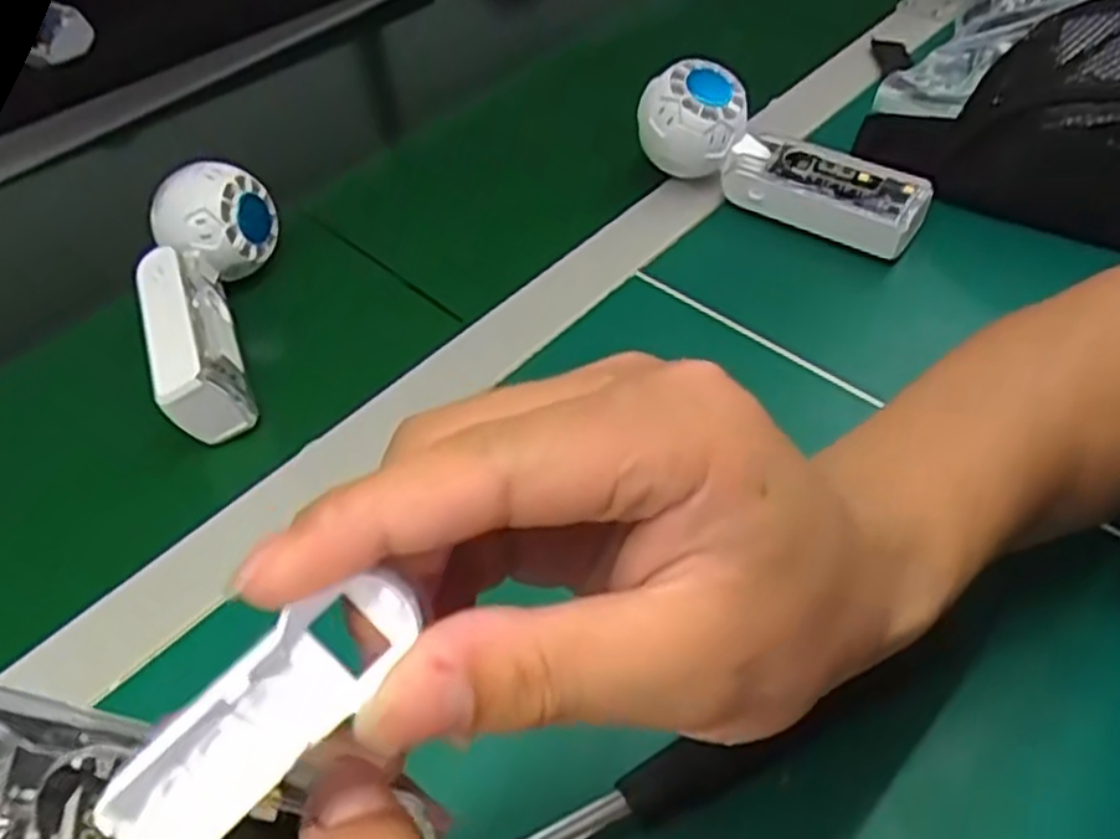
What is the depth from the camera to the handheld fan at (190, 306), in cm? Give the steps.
Edges: (222, 160), (192, 437)
True size across the view ≈ 14.4 cm
Size in the image = sqrt((222 - 192)^2 + (437 - 160)^2) = 279 px
Focal length ≈ 860 px
Distance = focal length * true size / size in the image = 860 * 14.4 / 279 = 44.4 cm
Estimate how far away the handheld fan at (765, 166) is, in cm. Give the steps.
Edges: (642, 90), (920, 228)
True size across the view ≈ 18.2 cm
Size in the image = sqrt((920 - 642)^2 + (228 - 90)^2) = 310 px
Distance = focal length * true size / size in the image = 860 * 18.2 / 310 = 50.5 cm
